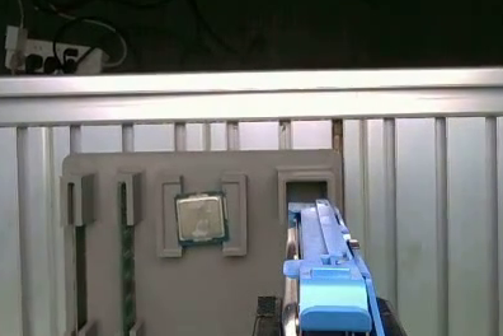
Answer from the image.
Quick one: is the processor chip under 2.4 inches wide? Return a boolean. true
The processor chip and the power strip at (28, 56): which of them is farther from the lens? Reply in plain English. In this photo, of the processor chip and the power strip at (28, 56), the more distant one is the power strip.
